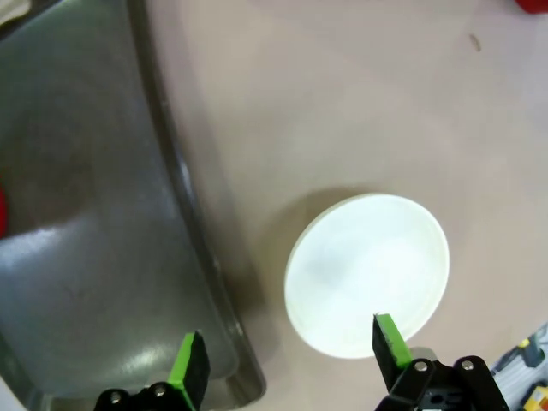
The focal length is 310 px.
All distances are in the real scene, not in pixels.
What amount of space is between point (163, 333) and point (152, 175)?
4.98 inches

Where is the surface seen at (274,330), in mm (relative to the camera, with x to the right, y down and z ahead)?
(0, 97, 237)

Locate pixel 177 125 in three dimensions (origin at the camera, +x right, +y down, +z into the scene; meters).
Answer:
(-0.065, -0.057, 0.199)

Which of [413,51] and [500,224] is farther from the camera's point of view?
[500,224]

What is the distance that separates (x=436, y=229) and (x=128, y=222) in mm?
209

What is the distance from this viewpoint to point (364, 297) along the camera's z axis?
18.5 centimetres

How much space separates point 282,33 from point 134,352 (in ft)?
0.908

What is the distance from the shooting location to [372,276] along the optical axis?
18.3cm

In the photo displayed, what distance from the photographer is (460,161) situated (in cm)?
22.3

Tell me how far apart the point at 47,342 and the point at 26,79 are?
9.25 inches

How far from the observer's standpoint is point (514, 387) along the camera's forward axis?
0.504m

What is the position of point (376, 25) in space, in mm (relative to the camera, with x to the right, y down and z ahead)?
(77, -138, 195)

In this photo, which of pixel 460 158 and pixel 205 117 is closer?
pixel 205 117

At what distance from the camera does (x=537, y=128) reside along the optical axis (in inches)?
8.82

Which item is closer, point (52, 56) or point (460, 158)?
point (52, 56)

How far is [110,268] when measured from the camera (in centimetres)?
21.2

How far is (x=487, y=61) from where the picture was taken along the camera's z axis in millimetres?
207

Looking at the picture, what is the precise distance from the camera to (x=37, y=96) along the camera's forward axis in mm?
180

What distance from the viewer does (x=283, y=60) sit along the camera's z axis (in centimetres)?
19.6

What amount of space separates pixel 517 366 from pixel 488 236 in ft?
1.791

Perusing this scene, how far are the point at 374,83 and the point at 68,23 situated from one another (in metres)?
0.241
